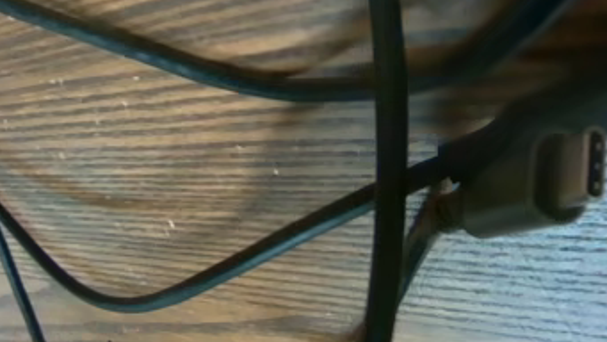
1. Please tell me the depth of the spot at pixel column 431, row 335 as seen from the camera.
14.4cm
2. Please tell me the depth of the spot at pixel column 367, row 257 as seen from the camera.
13.9cm
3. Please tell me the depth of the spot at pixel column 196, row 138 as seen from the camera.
13.9cm
